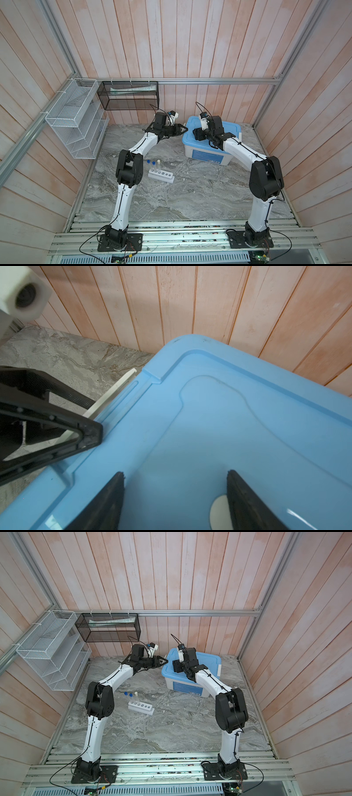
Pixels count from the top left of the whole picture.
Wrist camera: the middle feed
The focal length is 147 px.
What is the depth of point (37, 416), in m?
0.09
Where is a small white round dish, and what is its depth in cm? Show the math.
Position in the image: (218, 513)
Endpoints: (209, 515), (229, 512)
Size in the image = √((229 − 209)² + (515 − 512)²) = 20 px
True size ≈ 1.2 cm
Depth = focal length × true size ÷ size in the image = 147 × 1.2 ÷ 20 = 8.8 cm
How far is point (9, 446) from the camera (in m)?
0.12
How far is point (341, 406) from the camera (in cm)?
10.9
